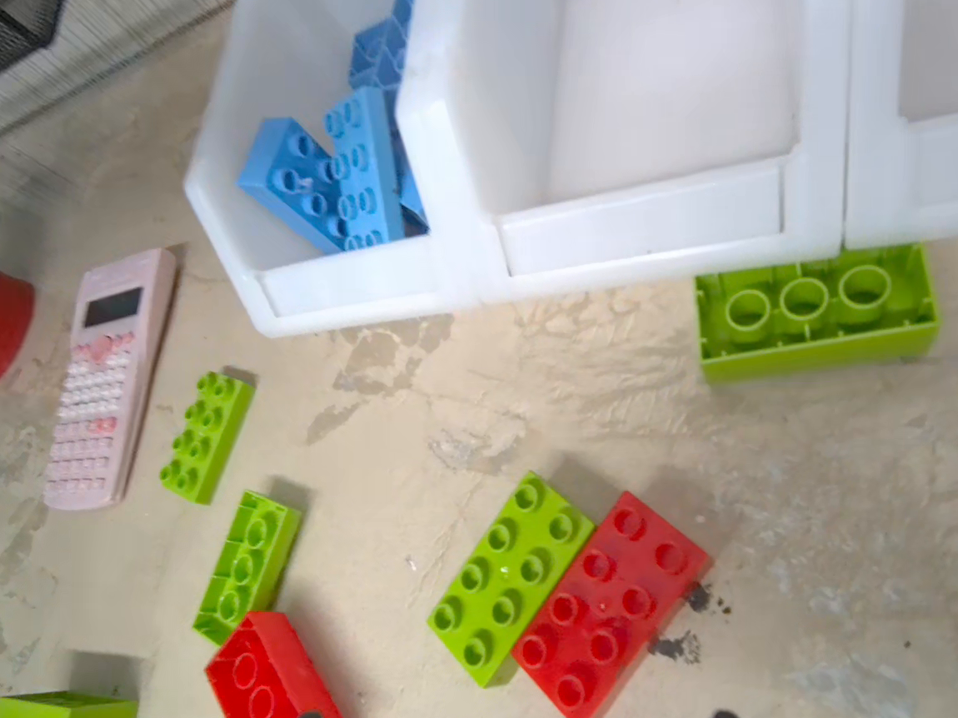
Ranking the objects by how close they appear to the image's bottom edge, closest first, does the red lego located at [638, 565] rank above the green lego located at [838, 311]?
=> Yes
Which side of the frame, right or left, would you cut away to lose the green lego located at [838, 311] while keeping the green brick located at [217, 412]?
=> Right
Starting from the middle of the photo, should the arm slide right or left to touch the red lego located at [638, 565]?
=> Right
When the green brick located at [217, 412] is spotted before the red lego located at [638, 565] during a straight side-to-side glance across the photo, toward which side, left or right, is the glance moving?
=> Right
If a depth cutoff kept only the closer of the red lego located at [638, 565] and the green brick located at [217, 412], would the red lego located at [638, 565] be kept?
=> Yes
If the camera wanted to lean toward the green lego located at [838, 311], which way would it lean, left or right?
=> Right
